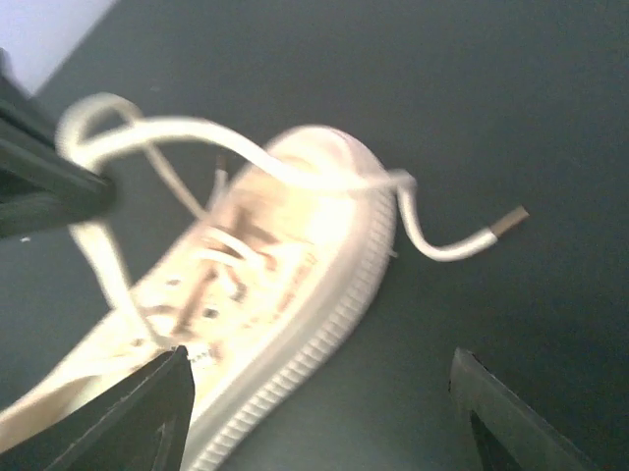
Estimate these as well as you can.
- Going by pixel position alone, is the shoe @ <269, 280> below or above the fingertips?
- above
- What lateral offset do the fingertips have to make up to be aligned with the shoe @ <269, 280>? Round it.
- left: 2 centimeters
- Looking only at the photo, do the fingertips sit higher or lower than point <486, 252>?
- lower
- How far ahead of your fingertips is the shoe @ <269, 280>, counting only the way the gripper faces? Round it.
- around 8 centimeters
